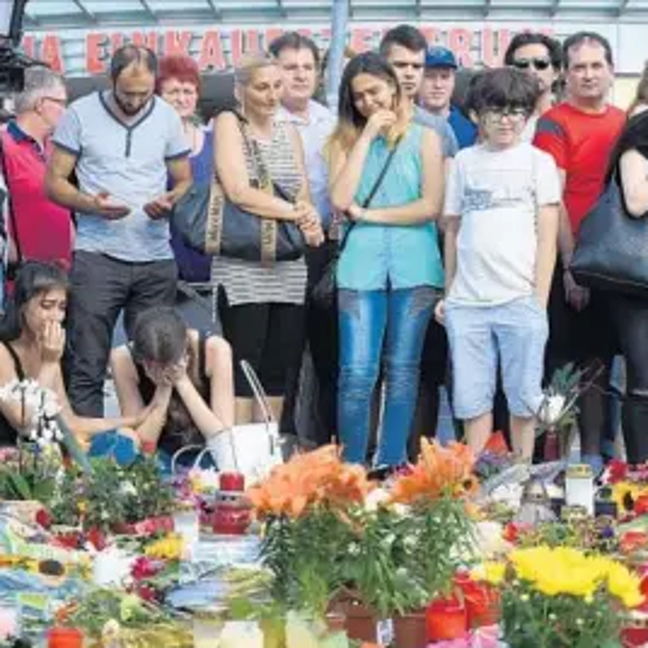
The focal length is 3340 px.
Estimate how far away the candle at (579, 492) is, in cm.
783.8
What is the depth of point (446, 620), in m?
5.683
